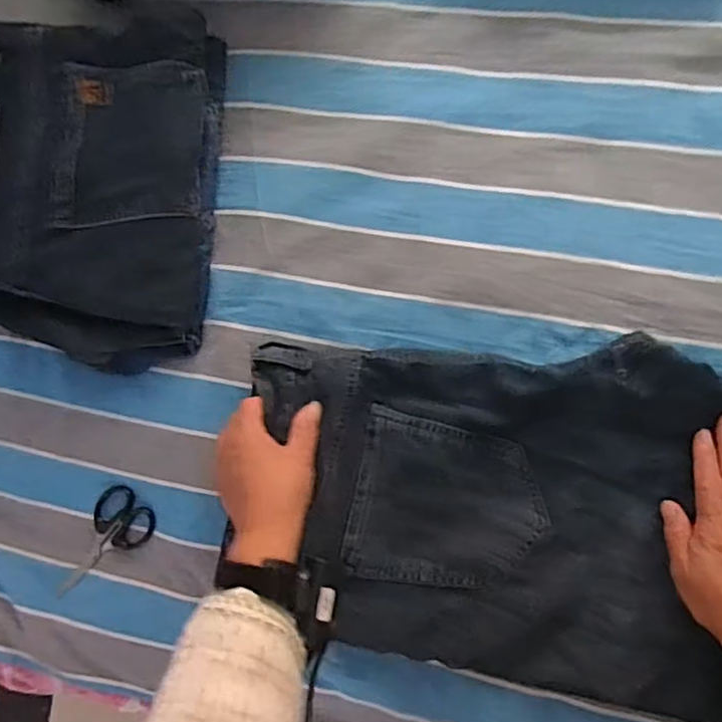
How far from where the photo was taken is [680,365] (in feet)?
1.678

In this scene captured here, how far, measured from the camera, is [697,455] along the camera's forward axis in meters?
0.513

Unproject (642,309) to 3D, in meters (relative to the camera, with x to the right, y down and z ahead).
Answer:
(0.238, -0.042, 0.546)

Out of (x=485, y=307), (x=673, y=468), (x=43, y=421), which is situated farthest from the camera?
(x=43, y=421)

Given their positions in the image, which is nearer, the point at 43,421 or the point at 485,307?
the point at 485,307

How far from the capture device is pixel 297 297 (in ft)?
2.012

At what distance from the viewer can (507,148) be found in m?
0.595

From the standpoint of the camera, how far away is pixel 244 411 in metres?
0.526

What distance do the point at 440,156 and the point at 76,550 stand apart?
0.515m

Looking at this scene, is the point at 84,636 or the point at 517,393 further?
the point at 84,636

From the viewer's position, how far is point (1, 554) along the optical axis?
0.641m

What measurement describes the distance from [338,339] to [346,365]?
4.4 centimetres

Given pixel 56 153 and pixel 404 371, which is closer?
pixel 404 371

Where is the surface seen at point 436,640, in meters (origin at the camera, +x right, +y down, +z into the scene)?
(0.065, 0.239, 0.525)

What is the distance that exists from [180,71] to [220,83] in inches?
1.46

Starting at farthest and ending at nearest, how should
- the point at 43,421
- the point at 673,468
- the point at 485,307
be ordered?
1. the point at 43,421
2. the point at 485,307
3. the point at 673,468

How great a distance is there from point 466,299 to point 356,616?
294 mm

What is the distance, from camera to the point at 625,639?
0.501 meters

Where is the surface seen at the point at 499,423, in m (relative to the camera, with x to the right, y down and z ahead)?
(0.119, 0.054, 0.543)

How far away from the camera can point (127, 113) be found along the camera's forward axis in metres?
0.630

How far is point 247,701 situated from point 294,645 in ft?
0.186

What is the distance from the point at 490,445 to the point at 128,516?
0.363 m

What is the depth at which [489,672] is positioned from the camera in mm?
517
